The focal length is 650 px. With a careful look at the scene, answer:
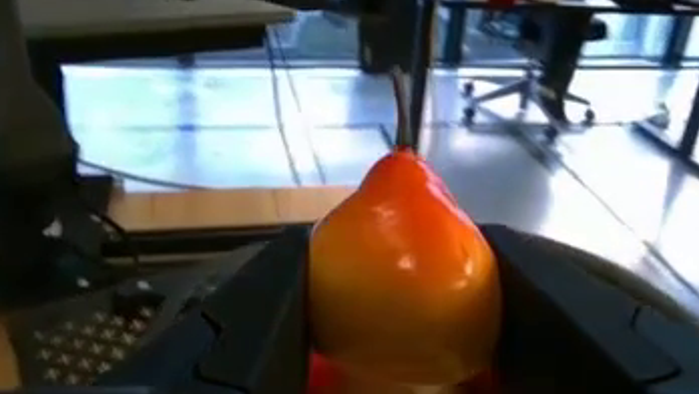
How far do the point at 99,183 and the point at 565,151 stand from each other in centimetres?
272.2

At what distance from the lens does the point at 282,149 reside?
113.08 inches

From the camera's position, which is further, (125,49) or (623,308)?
(125,49)

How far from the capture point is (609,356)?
6.5cm

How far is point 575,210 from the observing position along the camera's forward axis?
8.567 feet

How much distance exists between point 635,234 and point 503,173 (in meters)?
0.607

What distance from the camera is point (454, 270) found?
0.091m

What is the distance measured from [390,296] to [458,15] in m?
3.761

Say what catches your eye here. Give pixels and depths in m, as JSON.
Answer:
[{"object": "pear", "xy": [404, 264], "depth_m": 0.090}]

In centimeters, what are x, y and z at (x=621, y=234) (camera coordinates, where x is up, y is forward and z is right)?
(-13.6, 247.6, 102.5)

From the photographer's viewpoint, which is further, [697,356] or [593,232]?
[593,232]

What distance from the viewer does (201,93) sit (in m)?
3.412

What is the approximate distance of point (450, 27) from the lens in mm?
3680

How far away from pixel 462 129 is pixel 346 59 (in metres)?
0.996

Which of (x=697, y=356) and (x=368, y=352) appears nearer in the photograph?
(x=697, y=356)

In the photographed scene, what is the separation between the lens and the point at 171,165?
2.661 meters

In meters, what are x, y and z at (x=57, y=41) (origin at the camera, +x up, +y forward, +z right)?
(0.204, 0.830, -0.384)

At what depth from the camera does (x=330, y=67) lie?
12.741 ft
